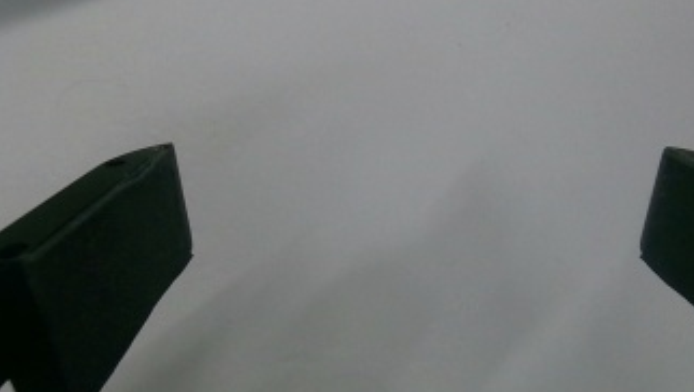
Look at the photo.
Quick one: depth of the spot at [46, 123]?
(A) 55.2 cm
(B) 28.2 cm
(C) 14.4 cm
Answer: C
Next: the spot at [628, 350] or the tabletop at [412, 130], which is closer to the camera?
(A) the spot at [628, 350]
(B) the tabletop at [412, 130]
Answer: A
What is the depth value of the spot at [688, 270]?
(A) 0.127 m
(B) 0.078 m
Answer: B
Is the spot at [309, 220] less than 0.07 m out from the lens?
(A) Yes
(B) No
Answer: B
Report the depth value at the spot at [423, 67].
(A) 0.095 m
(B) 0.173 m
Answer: B
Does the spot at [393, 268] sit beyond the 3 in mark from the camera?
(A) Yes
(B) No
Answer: A
